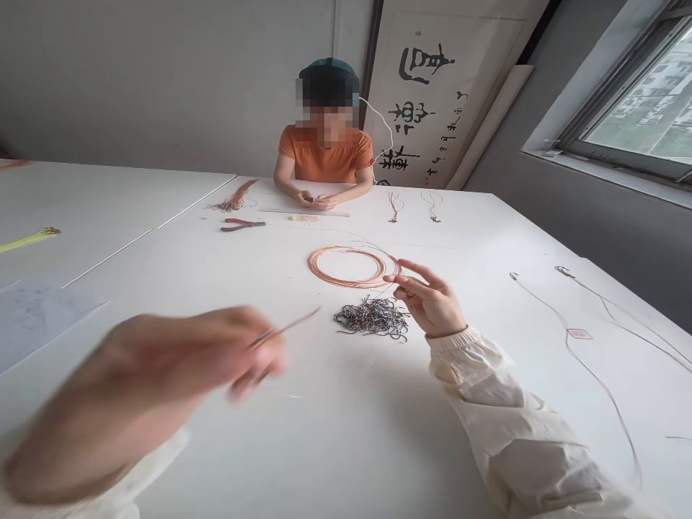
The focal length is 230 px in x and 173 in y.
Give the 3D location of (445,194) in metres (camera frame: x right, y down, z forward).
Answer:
(0.442, -0.383, 1.030)

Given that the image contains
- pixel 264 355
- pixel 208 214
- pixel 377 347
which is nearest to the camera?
pixel 264 355

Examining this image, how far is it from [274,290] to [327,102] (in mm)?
780

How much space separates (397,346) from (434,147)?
1848mm

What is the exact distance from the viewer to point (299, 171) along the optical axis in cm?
101.0

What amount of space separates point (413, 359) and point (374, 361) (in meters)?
0.065

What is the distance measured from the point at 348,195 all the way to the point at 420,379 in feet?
2.497

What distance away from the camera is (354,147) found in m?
0.908

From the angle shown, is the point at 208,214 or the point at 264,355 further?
the point at 208,214

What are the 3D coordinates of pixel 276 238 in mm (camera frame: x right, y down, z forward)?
(-192, -77, 624)

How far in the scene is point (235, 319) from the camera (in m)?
0.121

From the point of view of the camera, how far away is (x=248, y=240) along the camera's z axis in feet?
2.006

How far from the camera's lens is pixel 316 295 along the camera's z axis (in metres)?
0.470

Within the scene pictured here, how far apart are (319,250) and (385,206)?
43.3cm

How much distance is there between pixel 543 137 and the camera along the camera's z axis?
1.134m

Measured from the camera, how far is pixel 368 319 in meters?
0.421

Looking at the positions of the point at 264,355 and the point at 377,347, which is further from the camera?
the point at 377,347

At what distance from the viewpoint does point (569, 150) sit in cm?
113.4

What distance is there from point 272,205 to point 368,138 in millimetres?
511

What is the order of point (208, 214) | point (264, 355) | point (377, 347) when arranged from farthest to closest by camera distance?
point (208, 214) → point (377, 347) → point (264, 355)

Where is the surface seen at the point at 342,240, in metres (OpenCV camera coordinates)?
(-0.011, -0.072, 0.639)

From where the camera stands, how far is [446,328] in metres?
0.286
